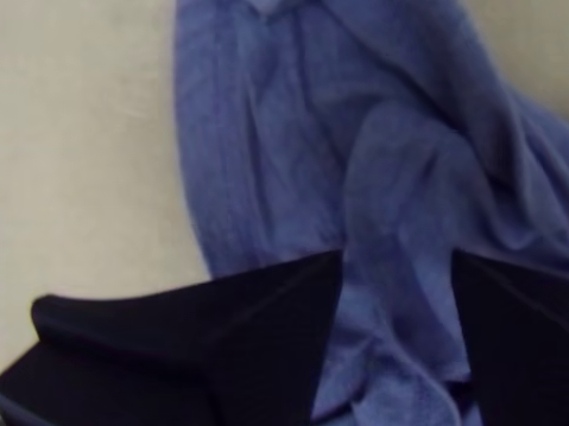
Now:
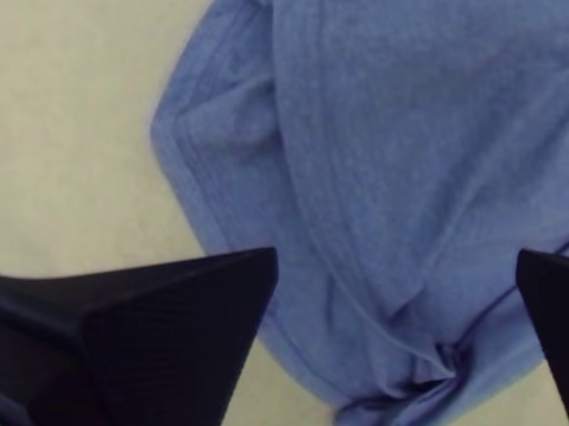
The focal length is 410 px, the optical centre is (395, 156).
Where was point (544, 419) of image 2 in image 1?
out of view
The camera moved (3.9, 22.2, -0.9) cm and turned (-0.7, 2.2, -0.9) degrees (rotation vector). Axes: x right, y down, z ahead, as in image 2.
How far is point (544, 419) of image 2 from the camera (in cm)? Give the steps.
In image 1: out of view, so can't triangulate
Estimated depth ≈ 31.9 cm
